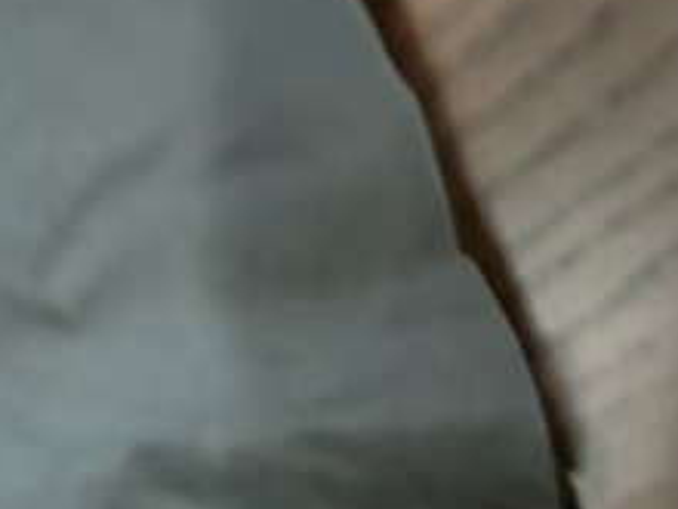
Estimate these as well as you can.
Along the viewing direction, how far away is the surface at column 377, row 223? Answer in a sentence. The surface at column 377, row 223 has a depth from the camera of 18.3 cm.
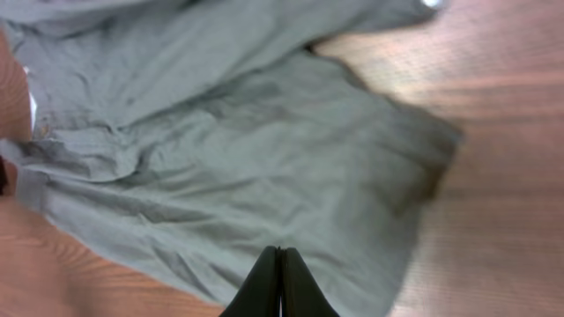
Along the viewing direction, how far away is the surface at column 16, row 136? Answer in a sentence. The surface at column 16, row 136 has a depth from the camera of 45.2 cm.
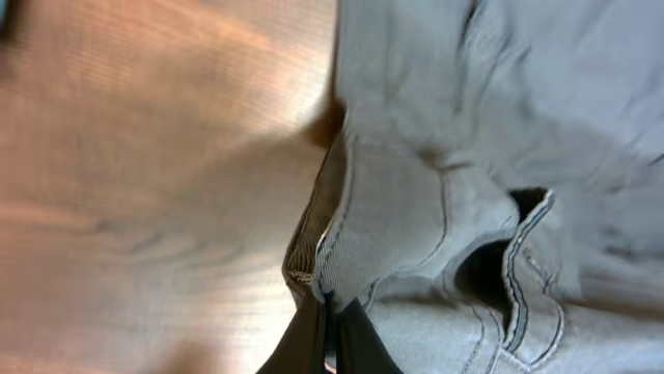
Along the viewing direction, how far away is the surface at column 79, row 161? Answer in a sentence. The surface at column 79, row 161 has a depth from the camera of 23.2 cm.
